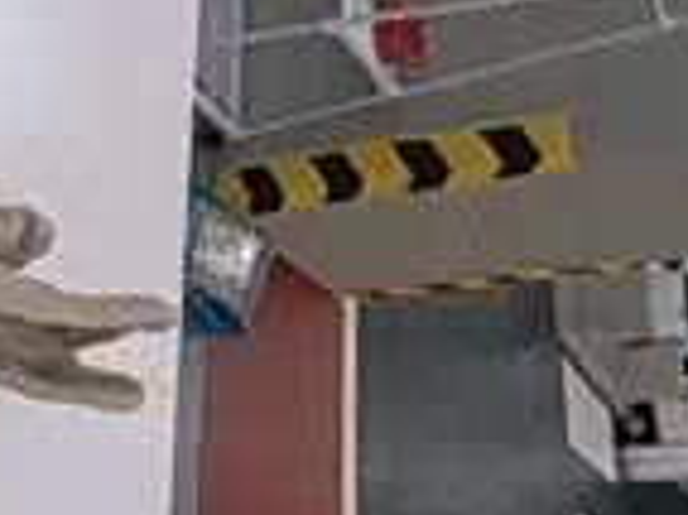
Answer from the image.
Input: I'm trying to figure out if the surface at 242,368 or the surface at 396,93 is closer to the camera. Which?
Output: The surface at 396,93.
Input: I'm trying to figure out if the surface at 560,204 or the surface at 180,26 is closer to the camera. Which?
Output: The surface at 180,26.
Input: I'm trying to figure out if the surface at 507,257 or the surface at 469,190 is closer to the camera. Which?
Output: The surface at 469,190.
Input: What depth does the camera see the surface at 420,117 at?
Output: 2.24 m.
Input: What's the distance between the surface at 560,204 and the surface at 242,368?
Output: 0.84 m.
